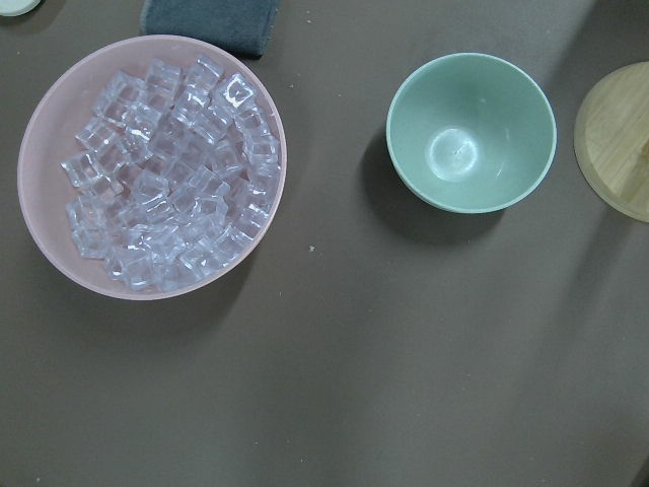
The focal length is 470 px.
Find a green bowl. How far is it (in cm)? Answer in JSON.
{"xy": [472, 127], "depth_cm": 41.8}
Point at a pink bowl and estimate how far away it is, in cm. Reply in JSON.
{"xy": [62, 114], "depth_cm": 36.1}
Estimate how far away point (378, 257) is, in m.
0.42
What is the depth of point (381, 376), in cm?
40.1
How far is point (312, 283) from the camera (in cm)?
41.5
